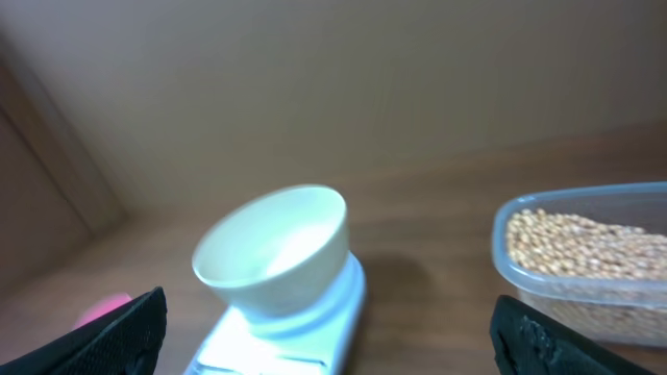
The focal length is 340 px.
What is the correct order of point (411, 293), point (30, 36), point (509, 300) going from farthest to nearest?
point (30, 36)
point (411, 293)
point (509, 300)

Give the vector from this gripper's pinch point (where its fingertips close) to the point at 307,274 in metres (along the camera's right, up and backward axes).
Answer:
(-0.019, -0.042, -0.200)

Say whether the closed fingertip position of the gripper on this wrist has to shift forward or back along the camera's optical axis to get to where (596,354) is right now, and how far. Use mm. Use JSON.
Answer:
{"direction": "back", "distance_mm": 33}

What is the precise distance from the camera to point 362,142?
25.44 inches

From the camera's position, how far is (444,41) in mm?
512

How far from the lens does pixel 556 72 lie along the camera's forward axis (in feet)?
1.59

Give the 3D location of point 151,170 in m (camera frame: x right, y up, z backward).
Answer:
(-0.472, 0.044, -0.890)

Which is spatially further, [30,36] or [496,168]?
[30,36]

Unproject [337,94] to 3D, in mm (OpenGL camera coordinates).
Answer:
(13, 168, -613)

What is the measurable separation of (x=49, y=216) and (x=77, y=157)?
0.554 feet

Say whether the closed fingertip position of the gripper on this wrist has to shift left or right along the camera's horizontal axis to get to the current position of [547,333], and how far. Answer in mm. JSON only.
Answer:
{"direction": "right", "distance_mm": 47}

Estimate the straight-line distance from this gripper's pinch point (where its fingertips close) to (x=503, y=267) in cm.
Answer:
20.4

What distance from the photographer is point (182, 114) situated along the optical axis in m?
0.76

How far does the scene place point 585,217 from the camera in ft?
0.94

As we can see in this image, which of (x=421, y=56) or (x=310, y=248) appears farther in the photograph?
(x=421, y=56)

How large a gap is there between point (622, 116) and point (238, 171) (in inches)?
28.00

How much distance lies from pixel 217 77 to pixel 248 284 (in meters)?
0.52

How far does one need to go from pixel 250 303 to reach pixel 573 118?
1.737ft

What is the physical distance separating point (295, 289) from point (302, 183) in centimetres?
45.5

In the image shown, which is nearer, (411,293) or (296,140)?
(411,293)

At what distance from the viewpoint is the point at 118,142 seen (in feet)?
2.87

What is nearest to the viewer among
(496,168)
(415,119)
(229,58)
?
(496,168)

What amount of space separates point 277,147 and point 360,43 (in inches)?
10.82

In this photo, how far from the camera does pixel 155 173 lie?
0.89 meters

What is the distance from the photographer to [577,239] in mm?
268

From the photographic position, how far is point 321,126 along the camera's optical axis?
2.159ft

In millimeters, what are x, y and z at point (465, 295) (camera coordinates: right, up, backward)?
(130, -105, -324)
